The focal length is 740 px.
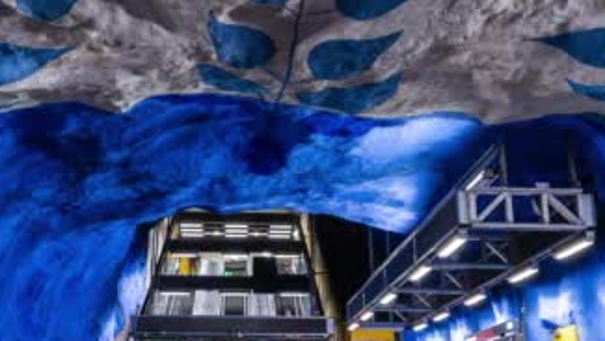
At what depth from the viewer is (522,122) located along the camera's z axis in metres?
10.8

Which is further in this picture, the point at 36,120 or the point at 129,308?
the point at 129,308

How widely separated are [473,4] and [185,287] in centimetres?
2206

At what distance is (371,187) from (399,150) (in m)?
2.13

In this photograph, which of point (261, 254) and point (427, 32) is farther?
point (261, 254)

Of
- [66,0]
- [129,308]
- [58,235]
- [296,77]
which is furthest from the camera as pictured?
[129,308]

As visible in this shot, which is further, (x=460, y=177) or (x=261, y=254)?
(x=261, y=254)

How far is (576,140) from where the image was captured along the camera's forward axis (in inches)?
453

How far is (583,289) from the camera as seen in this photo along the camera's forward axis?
12.3m

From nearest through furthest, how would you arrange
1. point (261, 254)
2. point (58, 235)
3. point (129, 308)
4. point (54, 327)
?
point (58, 235) → point (54, 327) → point (129, 308) → point (261, 254)

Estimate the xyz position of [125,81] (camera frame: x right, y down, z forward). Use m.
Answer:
(-2.25, -1.13, 9.33)

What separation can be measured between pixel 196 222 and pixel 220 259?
7.47 ft

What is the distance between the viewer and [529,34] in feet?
28.7

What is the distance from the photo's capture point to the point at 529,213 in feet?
43.6

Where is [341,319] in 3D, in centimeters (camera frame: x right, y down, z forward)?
(169, 649, 3197)

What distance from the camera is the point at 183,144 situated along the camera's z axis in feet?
38.3

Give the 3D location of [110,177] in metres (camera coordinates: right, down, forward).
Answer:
(-3.25, 0.13, 12.37)

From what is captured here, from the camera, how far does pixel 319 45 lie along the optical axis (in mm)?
8911

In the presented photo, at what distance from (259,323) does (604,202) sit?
1422cm

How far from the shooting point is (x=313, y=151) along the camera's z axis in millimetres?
12295

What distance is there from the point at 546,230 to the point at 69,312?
1177cm

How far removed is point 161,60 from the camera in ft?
29.6

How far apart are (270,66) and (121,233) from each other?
8942 mm
